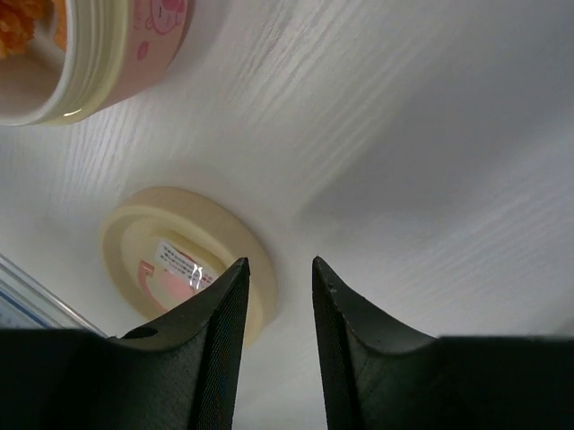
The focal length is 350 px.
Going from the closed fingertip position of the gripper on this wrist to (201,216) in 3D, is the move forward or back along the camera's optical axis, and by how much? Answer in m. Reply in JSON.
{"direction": "forward", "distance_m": 0.033}

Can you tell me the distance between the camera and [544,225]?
133mm

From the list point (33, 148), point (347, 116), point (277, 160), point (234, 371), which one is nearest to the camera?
point (234, 371)

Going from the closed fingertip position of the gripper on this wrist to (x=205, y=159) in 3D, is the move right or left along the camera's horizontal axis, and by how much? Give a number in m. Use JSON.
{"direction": "left", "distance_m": 0.036}

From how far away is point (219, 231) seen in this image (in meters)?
0.183

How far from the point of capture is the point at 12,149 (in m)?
0.222

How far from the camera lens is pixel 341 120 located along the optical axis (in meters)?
0.139

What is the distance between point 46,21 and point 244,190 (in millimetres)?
105

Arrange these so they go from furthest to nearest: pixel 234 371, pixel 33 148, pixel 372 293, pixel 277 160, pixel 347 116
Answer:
pixel 33 148, pixel 372 293, pixel 277 160, pixel 347 116, pixel 234 371

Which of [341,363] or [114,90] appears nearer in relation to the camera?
[341,363]

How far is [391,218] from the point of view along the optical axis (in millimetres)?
155

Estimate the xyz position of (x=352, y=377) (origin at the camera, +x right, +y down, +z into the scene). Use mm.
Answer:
(12, 28, 62)

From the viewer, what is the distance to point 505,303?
15.8cm

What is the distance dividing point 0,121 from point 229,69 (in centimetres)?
8.3

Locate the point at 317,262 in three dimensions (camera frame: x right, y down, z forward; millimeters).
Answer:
(12, 18, 139)

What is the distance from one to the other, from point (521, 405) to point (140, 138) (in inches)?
7.38

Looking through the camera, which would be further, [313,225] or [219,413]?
[313,225]

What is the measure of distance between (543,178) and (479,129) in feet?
0.097

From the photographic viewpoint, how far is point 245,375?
275 millimetres

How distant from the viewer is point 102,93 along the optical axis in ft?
0.395

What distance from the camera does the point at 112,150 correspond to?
0.630ft

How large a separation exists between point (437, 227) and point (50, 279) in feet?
1.033

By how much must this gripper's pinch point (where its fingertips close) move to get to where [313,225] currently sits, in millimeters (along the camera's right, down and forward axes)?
(17, -17, 23)

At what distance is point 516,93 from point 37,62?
0.180 m

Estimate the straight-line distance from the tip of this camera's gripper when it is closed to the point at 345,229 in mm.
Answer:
39

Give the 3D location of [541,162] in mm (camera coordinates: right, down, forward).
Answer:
(89, -20, 122)

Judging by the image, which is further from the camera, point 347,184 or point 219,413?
point 347,184
